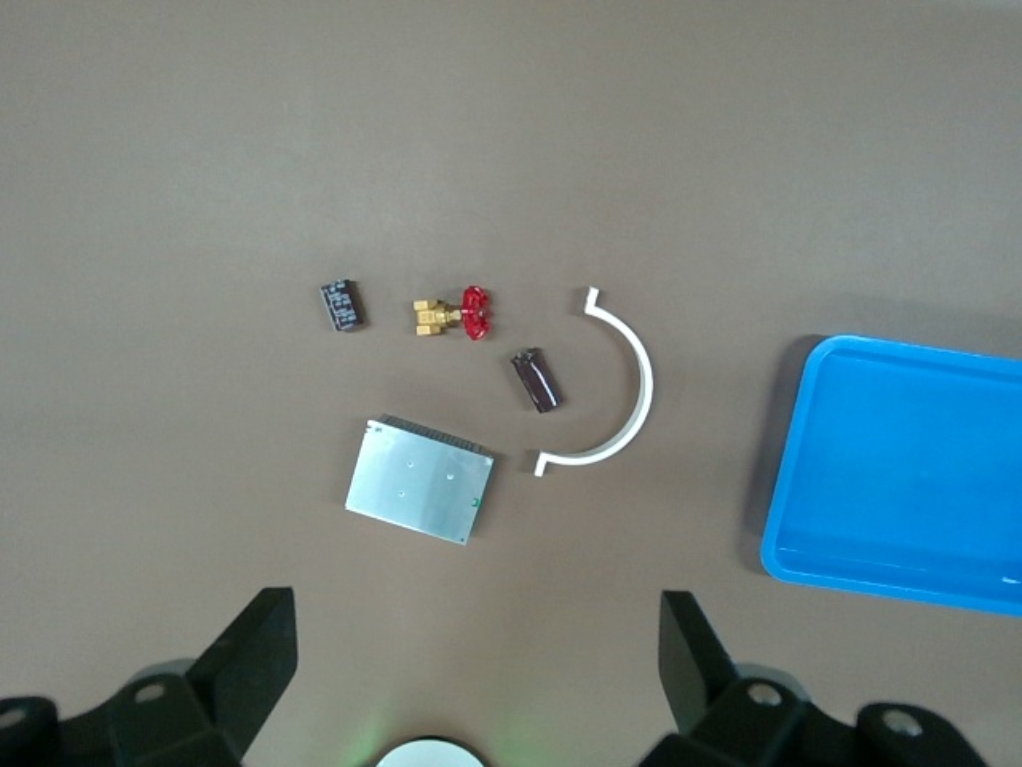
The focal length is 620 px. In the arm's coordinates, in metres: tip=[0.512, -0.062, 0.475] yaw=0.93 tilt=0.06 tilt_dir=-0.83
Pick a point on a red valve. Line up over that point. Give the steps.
Red valve: at (473, 302)
Where the gripper would land: (511, 382)
Gap right in the picture: about -0.034 m
Gap up in the picture: about 0.082 m
Picture right, in the arm's axes = (cos(yaw), sin(yaw)) = (cos(0.93), sin(0.93)) = (0.598, 0.802)
Picture up, in the arm's axes = (-sin(yaw), cos(yaw)) = (-0.802, 0.598)
Move = gap right * picture right + gap up * picture up = -0.034 * (0.598, 0.802) + 0.082 * (-0.802, 0.598) = (-0.086, 0.022) m
New position = tip + move = (0.512, -0.062) + (-0.086, 0.022) = (0.426, -0.040) m
Distance to move = sqrt((-0.086)^2 + 0.022^2) = 0.089 m
Lined up before moving (within 0.02 m)? 0.089 >= 0.02, so no
